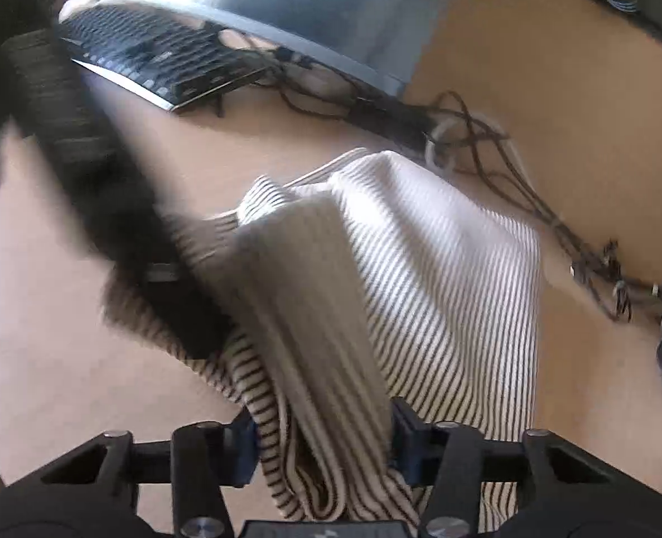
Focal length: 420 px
**From this vantage point, how far off is pixel [98, 366]? In cm, please.**
16.6 cm

**How far is the keyboard from where the picture was taken? In cm, please.**
40.6 cm

